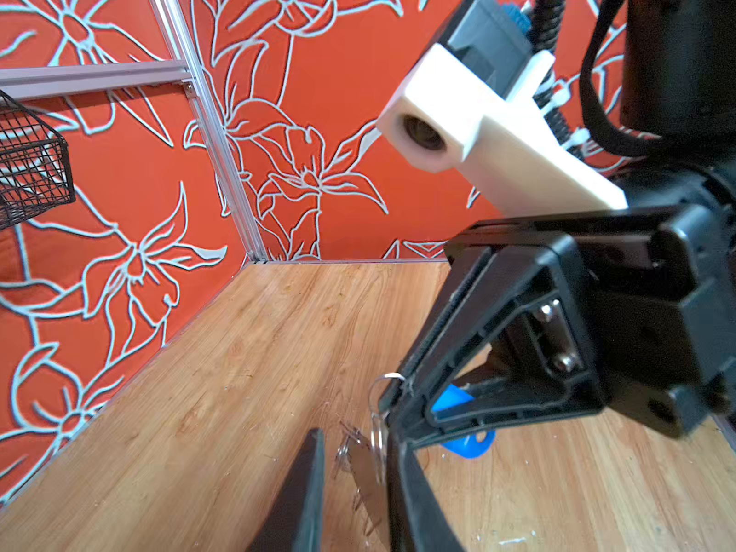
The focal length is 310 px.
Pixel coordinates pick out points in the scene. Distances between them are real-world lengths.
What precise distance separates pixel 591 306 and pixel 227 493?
362 mm

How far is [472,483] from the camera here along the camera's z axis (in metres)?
0.292

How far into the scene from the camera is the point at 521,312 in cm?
11.3

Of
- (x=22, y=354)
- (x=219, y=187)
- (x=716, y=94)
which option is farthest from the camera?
(x=219, y=187)

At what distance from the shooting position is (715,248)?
92 mm

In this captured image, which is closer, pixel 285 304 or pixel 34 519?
pixel 34 519

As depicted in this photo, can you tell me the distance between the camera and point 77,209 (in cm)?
42.9

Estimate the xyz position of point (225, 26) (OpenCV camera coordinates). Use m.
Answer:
(-0.266, -0.433, 0.546)

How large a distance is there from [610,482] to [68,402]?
64.8cm

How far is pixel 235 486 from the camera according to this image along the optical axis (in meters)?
0.322

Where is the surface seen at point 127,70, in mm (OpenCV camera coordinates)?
(-389, -310, 468)

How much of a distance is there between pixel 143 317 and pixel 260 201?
0.340m

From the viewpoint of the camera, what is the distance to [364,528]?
277mm

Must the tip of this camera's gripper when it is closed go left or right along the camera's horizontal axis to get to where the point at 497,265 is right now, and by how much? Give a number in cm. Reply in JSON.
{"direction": "right", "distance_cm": 5.5}

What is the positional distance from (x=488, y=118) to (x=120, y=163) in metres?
0.600

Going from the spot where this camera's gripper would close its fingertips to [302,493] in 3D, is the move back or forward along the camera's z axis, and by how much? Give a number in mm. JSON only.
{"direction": "back", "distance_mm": 27}

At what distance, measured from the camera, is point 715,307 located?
9.4cm

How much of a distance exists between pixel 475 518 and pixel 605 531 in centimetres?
9.4

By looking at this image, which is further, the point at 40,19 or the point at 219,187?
the point at 219,187

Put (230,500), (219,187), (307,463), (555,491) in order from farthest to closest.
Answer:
(219,187)
(230,500)
(555,491)
(307,463)

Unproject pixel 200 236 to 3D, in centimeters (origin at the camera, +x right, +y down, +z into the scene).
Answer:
(-35.9, -8.0, 64.2)

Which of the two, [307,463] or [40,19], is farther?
[40,19]

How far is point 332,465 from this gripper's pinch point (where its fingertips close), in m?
0.268

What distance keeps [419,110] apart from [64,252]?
21.62 inches

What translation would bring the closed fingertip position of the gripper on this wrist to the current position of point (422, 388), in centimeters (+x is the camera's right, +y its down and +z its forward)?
(2.5, -1.0, 1.9)

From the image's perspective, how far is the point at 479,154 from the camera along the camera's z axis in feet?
0.407

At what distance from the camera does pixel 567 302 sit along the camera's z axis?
0.369 ft
